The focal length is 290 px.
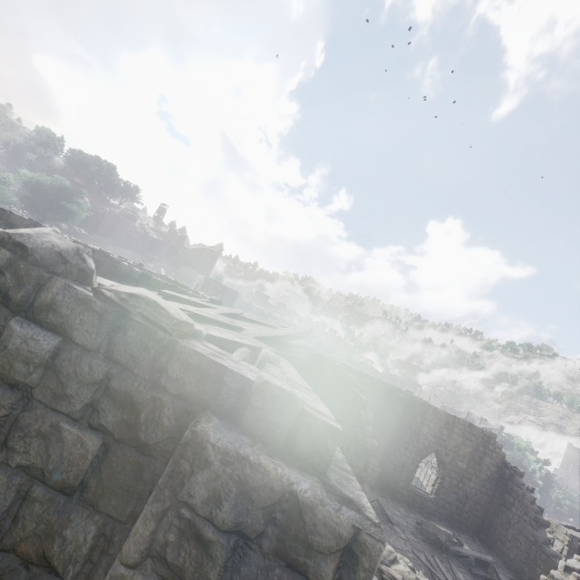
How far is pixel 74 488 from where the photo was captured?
186cm

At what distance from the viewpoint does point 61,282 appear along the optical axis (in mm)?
1986

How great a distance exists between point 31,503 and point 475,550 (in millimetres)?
25619

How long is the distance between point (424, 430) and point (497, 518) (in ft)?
24.0

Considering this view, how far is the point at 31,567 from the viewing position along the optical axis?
1790 millimetres

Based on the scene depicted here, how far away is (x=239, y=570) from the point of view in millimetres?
1552

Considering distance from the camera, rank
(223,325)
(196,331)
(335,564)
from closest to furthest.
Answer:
(335,564)
(196,331)
(223,325)

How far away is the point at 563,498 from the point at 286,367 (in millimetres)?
86420

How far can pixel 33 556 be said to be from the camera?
5.90 feet

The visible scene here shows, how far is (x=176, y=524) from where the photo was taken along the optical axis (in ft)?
5.14

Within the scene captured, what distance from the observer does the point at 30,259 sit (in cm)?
201

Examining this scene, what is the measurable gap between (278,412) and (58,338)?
155cm

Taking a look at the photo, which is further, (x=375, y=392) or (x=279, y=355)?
(x=375, y=392)

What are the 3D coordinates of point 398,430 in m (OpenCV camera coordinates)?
(7.83, 10.19, 20.97)

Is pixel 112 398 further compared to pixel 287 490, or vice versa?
pixel 112 398

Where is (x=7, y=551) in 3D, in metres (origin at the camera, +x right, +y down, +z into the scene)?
(-1.75, 1.62, 1.79)

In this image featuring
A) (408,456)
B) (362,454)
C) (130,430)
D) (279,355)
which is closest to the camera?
(130,430)

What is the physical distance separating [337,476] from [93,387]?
1.79 metres

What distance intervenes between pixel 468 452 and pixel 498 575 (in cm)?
643

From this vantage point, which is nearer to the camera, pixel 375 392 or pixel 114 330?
pixel 114 330

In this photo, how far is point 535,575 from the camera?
16594 millimetres

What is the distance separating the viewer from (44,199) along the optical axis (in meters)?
52.5

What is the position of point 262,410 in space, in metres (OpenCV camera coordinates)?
(-0.19, 0.81, 1.96)
